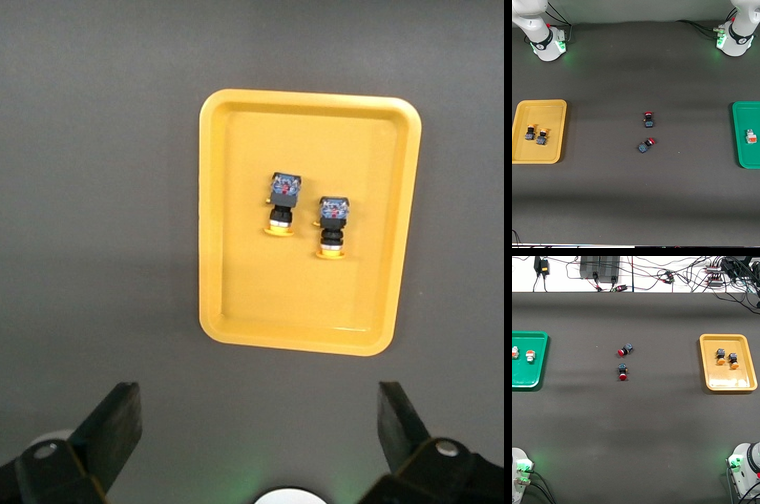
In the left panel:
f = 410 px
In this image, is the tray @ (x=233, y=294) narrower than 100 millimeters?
No.

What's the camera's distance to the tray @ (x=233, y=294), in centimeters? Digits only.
57.9

